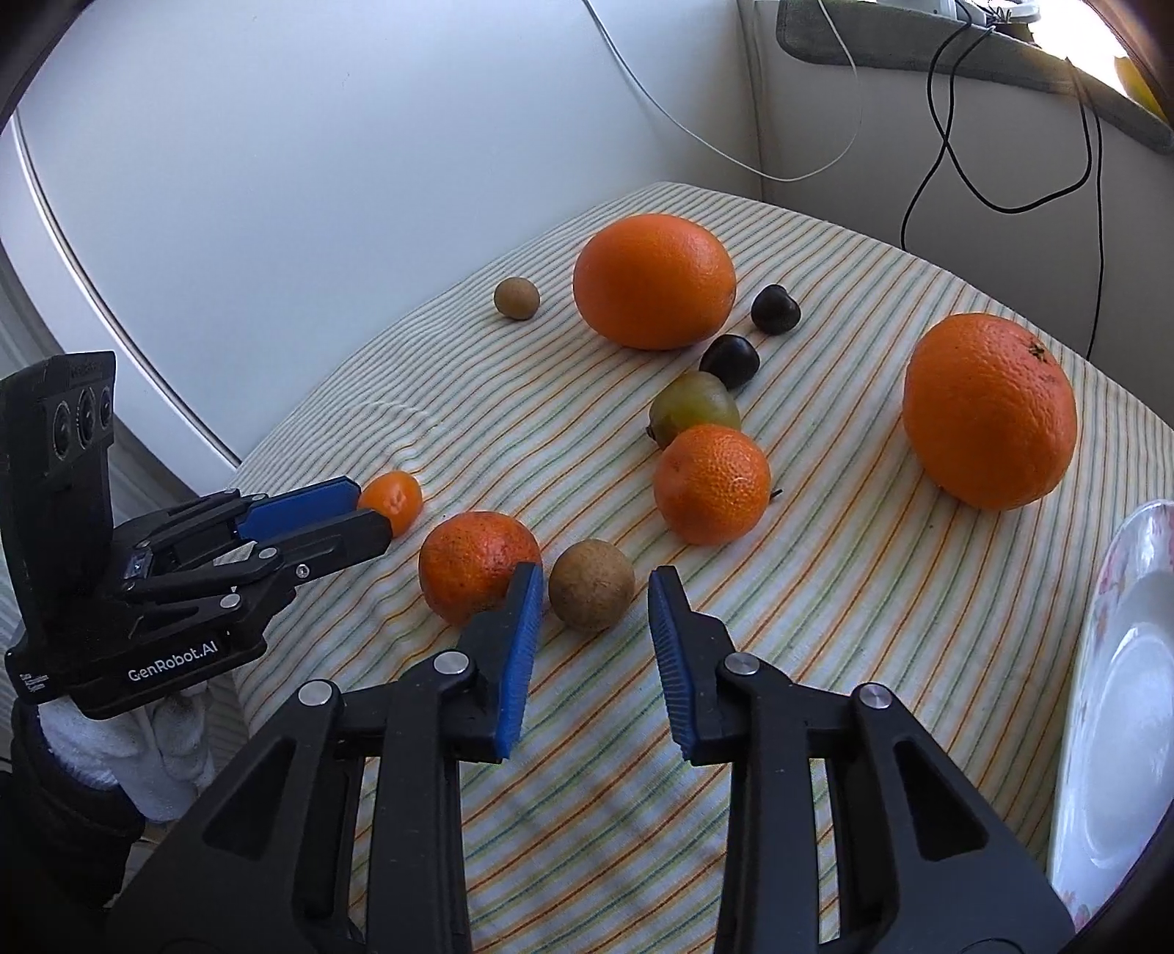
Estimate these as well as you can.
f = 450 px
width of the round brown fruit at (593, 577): 3 cm
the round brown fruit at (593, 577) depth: 12 cm
